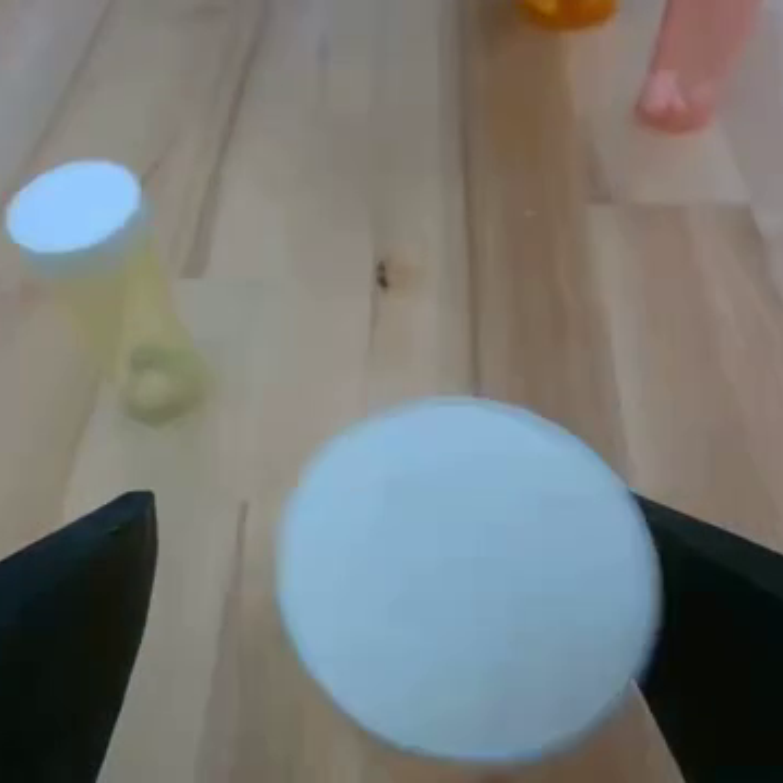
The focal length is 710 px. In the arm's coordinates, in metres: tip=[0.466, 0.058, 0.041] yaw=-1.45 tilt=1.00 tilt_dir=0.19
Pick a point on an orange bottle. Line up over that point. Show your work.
Orange bottle: pixel (466, 577)
Going straight down, the gripper lands at: (370, 521)
Error right in the image ≈ 0.011 m
Error up in the image ≈ -0.018 m
Image right, in the arm's axes = (cos(yaw), sin(yaw)) = (cos(-1.45), sin(-1.45)) = (0.121, -0.993)
Image up, in the arm's axes = (-sin(yaw), cos(yaw)) = (0.993, 0.121)
Move = error right · image right + error up · image up = 0.011 · (0.121, -0.993) + (-0.018) · (0.993, 0.121) = (-0.017, -0.013) m
Target = tip + move = (0.466, 0.058) + (-0.017, -0.013) = (0.449, 0.045) m
Length of the move = √((-0.017)² + (-0.013)²) = 0.021 m
Lined up to begin with (within 0.02 m)? 0.021 ≥ 0.02, so no
